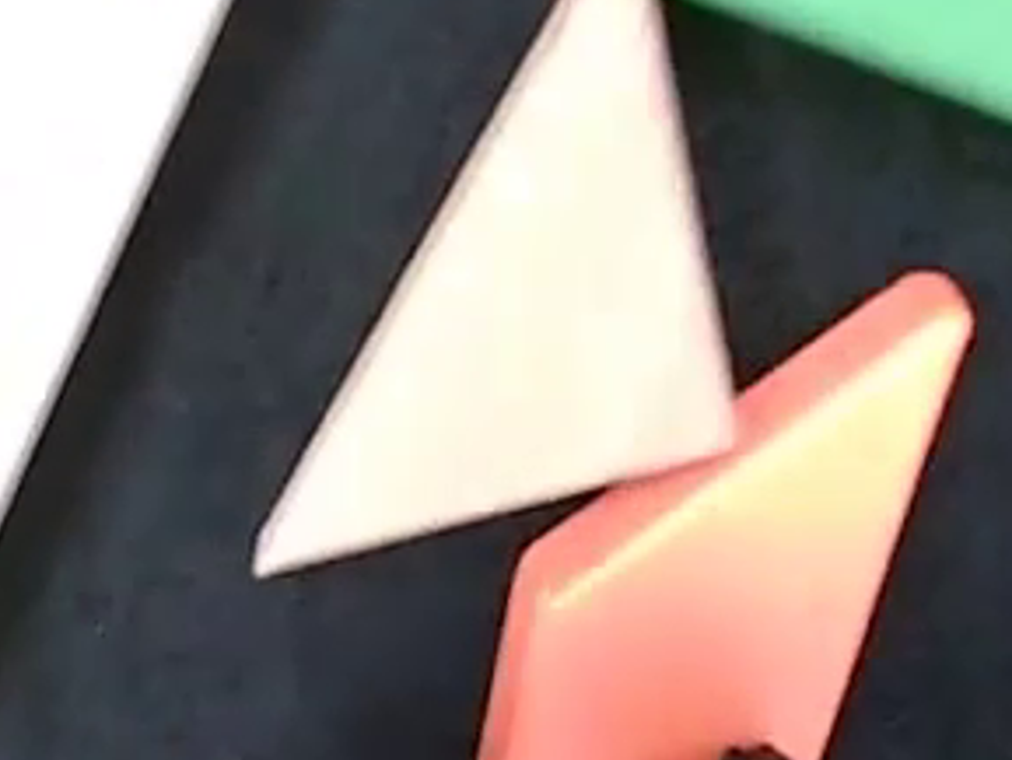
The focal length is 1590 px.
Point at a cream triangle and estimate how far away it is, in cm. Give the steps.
Position in the image: (541, 309)
Endpoints: (428, 228), (734, 398)
Span in the image = √((734 − 428)² + (398 − 228)²) = 350 px
Real span ≈ 2.3 cm
Distance = focal length × real span / span in the image = 1590 × 2.3 / 350 = 10.4 cm
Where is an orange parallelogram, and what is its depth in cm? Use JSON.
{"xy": [698, 642], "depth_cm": 11.7}
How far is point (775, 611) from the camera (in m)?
0.12
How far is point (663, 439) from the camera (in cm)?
10.7
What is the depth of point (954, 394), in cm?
11.4
